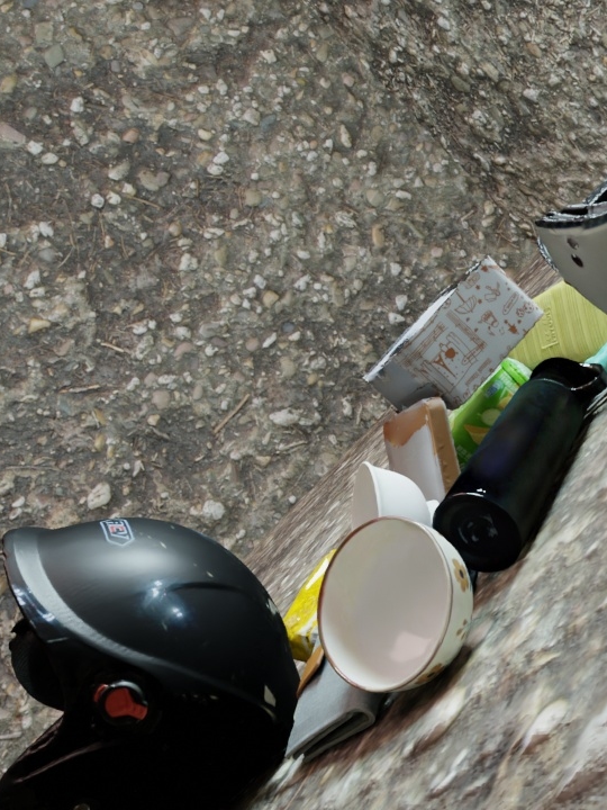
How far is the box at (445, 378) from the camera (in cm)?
98.3
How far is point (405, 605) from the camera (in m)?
0.656
